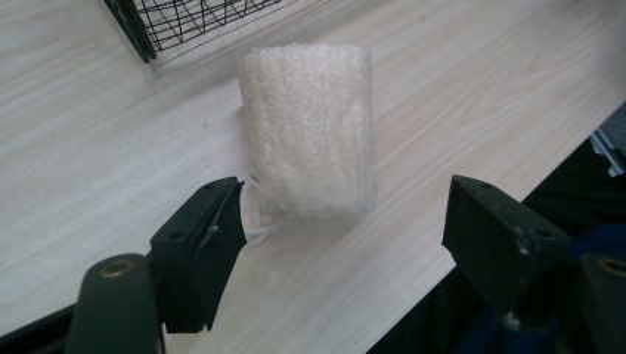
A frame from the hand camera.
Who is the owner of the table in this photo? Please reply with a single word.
Unknown
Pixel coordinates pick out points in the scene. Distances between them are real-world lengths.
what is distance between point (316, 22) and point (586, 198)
29.6 centimetres
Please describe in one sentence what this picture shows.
A cream-coloured, rough-textured fabric-like object lies on a pale wood-grain table between two black gripper fingers, with part of a dark wire basket visible at the top.
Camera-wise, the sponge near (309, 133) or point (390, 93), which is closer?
the sponge near (309, 133)
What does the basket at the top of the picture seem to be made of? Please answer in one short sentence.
It seems to be made of dark metal wire.
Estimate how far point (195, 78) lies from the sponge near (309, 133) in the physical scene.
9.2 centimetres
